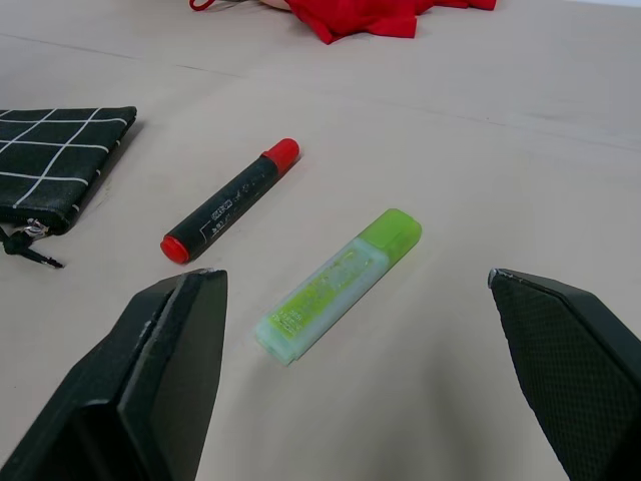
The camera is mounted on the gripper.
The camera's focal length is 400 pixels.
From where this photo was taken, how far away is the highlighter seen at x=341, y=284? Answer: 7.1 in, roughly.
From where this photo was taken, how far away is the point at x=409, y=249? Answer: 8.0 in, roughly.
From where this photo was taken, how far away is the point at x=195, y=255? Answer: 8.0 in, roughly.
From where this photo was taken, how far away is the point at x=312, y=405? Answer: 5.9 in, roughly.
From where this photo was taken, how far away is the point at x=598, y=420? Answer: 2.5 in, roughly.
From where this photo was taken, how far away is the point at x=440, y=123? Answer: 11.7 in, roughly.
